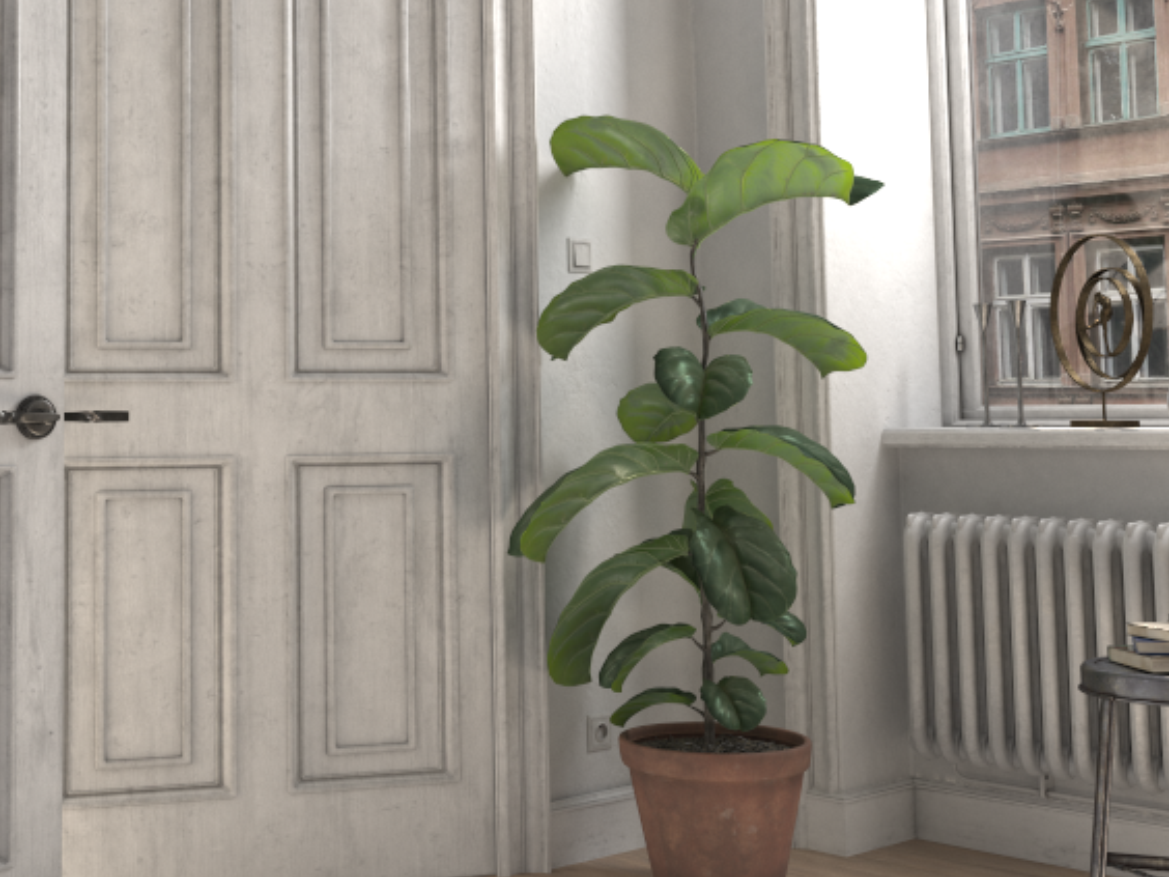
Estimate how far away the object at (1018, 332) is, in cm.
417.1
